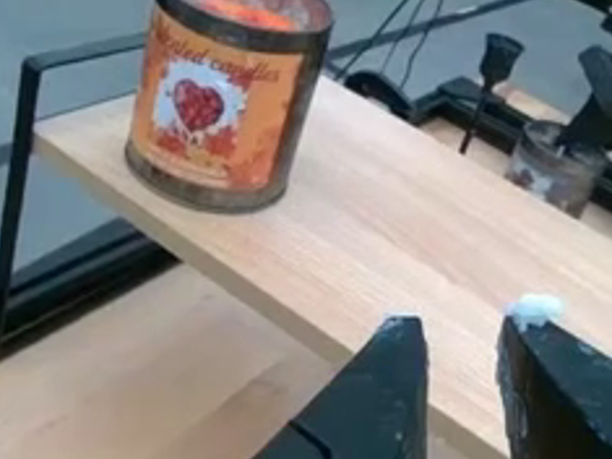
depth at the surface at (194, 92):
13.7 in
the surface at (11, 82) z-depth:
92.3 in
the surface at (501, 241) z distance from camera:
16.5 in
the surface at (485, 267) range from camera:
15.5 in
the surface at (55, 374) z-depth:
18.7 in
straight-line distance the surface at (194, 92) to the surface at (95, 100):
4.4 in
